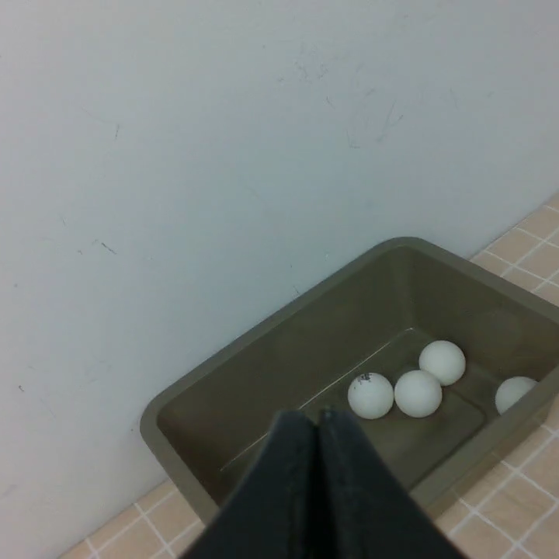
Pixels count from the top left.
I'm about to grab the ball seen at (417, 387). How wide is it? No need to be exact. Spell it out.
Four centimetres.
